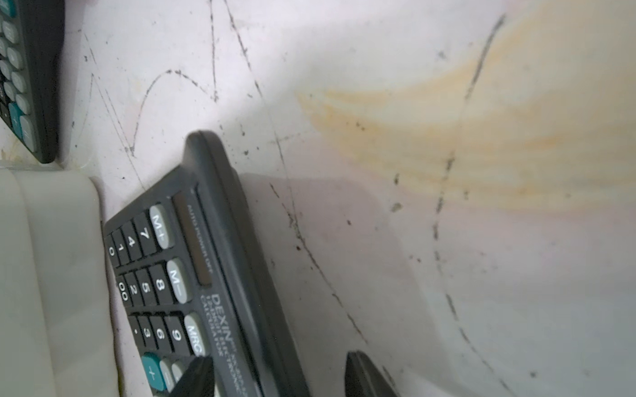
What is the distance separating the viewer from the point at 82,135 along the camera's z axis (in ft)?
0.599

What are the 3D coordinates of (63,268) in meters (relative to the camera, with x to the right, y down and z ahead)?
(-0.149, 0.038, 0.159)

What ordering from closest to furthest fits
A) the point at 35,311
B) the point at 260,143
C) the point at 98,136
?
the point at 260,143 < the point at 35,311 < the point at 98,136

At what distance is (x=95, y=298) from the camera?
18.0 cm

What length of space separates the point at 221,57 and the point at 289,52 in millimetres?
33

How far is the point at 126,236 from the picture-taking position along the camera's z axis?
13.9cm

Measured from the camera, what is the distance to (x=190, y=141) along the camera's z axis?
96 millimetres

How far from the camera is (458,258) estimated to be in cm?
9.3

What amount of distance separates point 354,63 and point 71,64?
0.191m

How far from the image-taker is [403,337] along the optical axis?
0.340 feet

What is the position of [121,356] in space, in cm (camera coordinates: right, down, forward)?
(-14.3, 10.7, 20.3)

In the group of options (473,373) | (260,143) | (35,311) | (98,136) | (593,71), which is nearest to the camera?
(593,71)

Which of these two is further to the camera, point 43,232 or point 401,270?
point 43,232

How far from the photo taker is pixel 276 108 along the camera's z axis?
112 mm

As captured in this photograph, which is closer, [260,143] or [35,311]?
[260,143]

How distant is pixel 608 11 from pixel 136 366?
0.265 m

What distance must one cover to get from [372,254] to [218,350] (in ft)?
0.214

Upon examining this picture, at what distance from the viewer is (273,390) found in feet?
0.315

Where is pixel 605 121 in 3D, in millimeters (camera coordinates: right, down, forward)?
(61, -15, 75)

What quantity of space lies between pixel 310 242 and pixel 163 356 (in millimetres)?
99

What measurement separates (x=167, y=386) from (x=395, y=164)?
0.143 meters

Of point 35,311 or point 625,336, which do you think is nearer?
point 625,336

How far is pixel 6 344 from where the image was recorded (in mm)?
132
